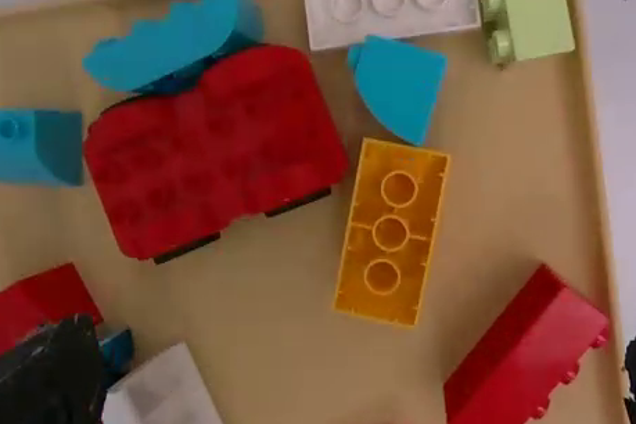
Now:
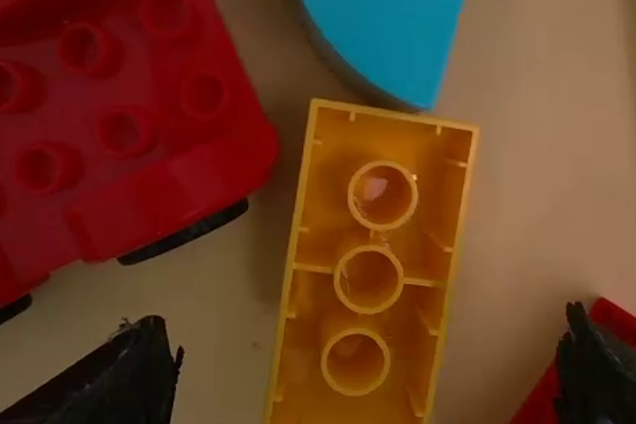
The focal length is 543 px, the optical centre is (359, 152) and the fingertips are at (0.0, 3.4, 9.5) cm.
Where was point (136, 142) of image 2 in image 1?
[276, 157]
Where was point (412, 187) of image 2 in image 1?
[414, 185]
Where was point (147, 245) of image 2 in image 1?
[279, 207]
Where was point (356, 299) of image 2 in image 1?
[384, 244]
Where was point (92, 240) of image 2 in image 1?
[253, 203]
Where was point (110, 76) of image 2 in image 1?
[266, 125]
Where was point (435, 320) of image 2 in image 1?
[425, 258]
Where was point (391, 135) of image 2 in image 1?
[404, 157]
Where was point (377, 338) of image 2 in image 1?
[394, 265]
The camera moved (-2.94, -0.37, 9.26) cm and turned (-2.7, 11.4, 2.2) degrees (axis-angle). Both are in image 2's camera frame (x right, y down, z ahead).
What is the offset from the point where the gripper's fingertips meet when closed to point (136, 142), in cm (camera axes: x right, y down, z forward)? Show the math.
Same point in image 1: (276, 157)
Lens distortion: small
Without the rotation = (276, 157) rotated by (2.7, -11.4, -2.2) degrees = (160, 136)
Shift in x = 160 - 136 = 24 px
Pixels from centre = 160 - 359 = -199 px
Depth = (focal length * move right - pixels from centre * move ahead) / shift = (543 * (-2.94) - (-199) * 9.26) / 24 = (-1596.42 - (-1842.74)) / 24 = 246.32 / 24 = 10.3 cm
Right of the camera = (x - centre x) * depth / focal length = (136 - 359) * 10.3 / 543 = -4.2 cm
Down from the camera = (y - centre y) * depth / focal length = (142 - 152) * 10.3 / 543 = -0.2 cm
Offset = (right, down, depth) - fingertips = (-4.2, -0.2, 10.3) - (0.0, 3.4, 9.5) = (-4.2, -3.6, 0.8) cm
Between the fingers? no
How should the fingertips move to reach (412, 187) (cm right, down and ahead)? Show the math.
Same point in image 1: (414, 185)
Lens distortion: small
Without the rotation = (414, 185) rotated by (2.7, -11.4, -2.2) degrees = (306, 159)
Shift in x = 306 - 412 = -106 px
Pixels from centre = 306 - 359 = -53 px
Depth = (focal length * move right - pixels from centre * move ahead) / shift = (543 * (-2.94) - (-53) * 9.26) / (-106) = (-1596.42 - (-490.78)) / (-106) = -1105.64 / (-106) = 10.4 cm
Right of the camera = (x - centre x) * depth / focal length = (412 - 359) * 10.4 / 543 = 1.0 cm
Down from the camera = (y - centre y) * depth / focal length = (187 - 152) * 10.4 / 543 = 0.7 cm
Offset = (right, down, depth) - fingertips = (1.0, 0.7, 10.4) - (0.0, 3.4, 9.5) = (1.0, -2.7, 0.9) cm
Between the fingers? no
